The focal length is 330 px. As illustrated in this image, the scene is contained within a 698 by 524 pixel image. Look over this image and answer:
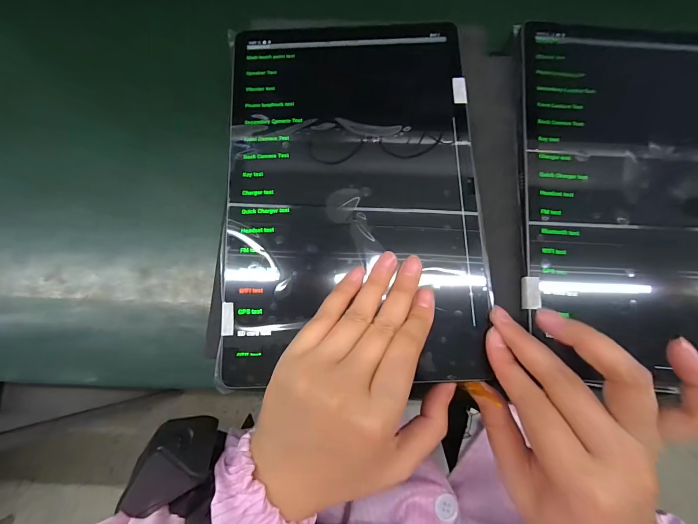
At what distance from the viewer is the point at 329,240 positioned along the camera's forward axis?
21.6 centimetres

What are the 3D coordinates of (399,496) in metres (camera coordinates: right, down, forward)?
(0.041, 0.188, 0.264)

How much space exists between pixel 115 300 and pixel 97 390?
1.546 ft

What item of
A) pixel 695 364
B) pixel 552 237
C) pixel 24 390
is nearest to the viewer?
pixel 695 364

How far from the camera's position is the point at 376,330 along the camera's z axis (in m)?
0.18

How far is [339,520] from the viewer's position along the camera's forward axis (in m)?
0.27

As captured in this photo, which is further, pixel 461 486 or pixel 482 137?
pixel 461 486

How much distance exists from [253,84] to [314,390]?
214 millimetres

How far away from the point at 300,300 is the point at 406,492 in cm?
19.0

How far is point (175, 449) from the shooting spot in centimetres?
17.1

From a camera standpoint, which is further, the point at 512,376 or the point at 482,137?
the point at 482,137

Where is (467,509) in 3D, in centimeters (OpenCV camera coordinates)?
(9.6, 20.0, 26.5)

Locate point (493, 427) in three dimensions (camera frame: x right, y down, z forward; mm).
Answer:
(84, 96, 191)

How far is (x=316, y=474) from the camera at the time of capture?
169 millimetres

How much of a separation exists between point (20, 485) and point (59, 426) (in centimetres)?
64.0

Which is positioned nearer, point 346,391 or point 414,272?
point 346,391

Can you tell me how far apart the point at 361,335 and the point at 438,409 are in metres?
0.07

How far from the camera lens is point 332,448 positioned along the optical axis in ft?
0.52

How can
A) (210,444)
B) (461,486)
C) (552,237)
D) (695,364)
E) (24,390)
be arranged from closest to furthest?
(695,364)
(210,444)
(552,237)
(461,486)
(24,390)

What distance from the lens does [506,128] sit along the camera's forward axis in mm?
230

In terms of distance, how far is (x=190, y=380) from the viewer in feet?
0.78

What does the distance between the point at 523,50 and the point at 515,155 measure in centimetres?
8.3

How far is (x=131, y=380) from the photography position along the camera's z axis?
9.14 inches
